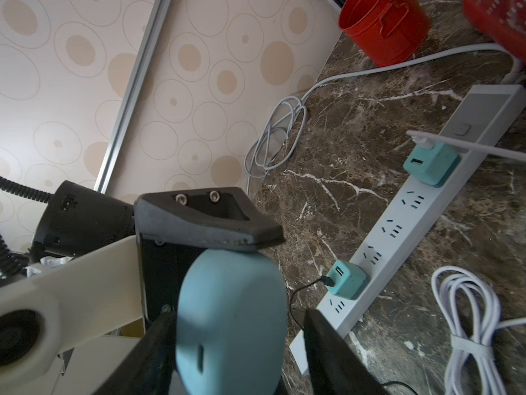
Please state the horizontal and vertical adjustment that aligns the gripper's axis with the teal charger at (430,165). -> Aiming the tool tip at the teal charger at (430,165) without moving forward requires 20.4 cm to the right and 0.9 cm up.
